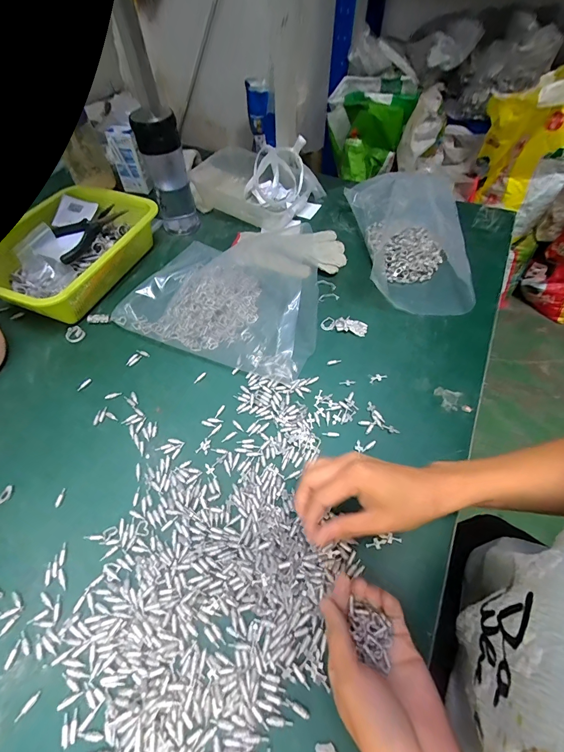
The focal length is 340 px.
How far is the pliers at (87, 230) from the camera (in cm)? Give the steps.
Edge pixels: (55, 237), (125, 212)
True size parallel to the image plane ~ 12.2 cm
Apparent size = sqrt((125 - 55)**2 + (237 - 212)**2) = 74 px
Depth = focal length * true size / apparent size = 340 * 12.2 / 74 = 56.1 cm
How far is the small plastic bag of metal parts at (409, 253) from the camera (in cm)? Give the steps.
Edge pixels: (395, 172), (427, 316)
True size parallel to the image plane ~ 23.2 cm
Apparent size = sqrt((427 - 395)**2 + (316 - 172)**2) = 148 px
Depth = focal length * true size / apparent size = 340 * 23.2 / 148 = 53.3 cm
